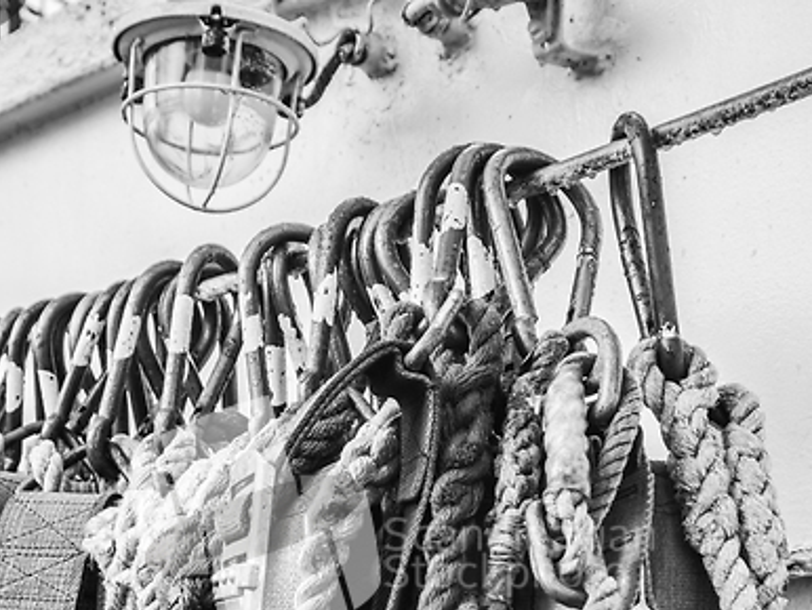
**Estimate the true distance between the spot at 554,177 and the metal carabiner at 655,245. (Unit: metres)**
0.11

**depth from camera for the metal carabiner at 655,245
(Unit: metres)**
1.32

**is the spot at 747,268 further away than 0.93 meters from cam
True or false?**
True

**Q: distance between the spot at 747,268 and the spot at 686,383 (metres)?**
0.33

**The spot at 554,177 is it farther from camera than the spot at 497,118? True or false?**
False

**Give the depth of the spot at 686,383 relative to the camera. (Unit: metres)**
1.23

